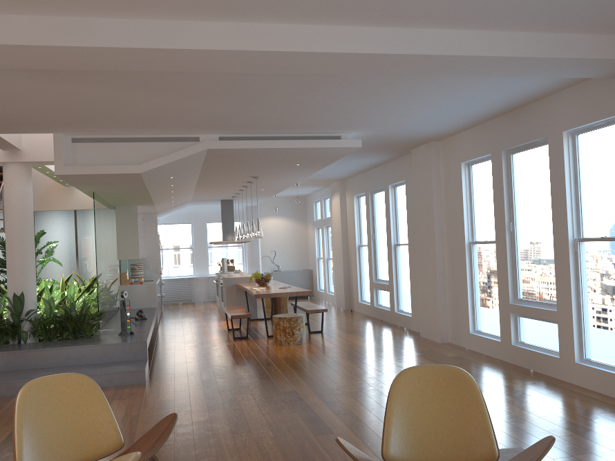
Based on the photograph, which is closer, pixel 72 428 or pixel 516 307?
pixel 72 428

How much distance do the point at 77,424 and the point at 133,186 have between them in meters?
5.10

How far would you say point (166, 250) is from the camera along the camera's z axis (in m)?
16.5

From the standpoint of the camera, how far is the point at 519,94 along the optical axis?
5697 millimetres

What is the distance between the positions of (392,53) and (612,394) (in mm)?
3419

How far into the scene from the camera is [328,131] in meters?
7.15

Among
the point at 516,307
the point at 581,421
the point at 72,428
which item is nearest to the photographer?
the point at 72,428

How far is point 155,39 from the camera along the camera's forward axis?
3703mm

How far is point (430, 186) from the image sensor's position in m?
8.31

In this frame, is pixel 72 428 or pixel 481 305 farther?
pixel 481 305

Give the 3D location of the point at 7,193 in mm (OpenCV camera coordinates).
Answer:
(-3661, -455, 7501)

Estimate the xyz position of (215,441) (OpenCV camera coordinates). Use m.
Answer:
(-0.67, 1.54, 4.47)

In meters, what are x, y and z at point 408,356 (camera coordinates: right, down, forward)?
(1.21, 1.52, 7.37)

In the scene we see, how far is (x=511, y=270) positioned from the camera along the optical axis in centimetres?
668

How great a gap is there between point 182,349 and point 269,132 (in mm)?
3538

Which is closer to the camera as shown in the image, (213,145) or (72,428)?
(72,428)

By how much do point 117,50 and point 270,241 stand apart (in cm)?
1284

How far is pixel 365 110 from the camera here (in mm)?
6116

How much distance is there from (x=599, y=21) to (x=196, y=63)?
8.85 feet

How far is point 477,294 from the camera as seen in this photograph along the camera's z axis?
24.7 ft

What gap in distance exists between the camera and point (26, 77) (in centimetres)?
445

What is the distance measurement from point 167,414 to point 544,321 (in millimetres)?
3754

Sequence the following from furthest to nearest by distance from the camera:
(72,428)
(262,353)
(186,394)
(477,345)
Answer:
1. (262,353)
2. (477,345)
3. (186,394)
4. (72,428)
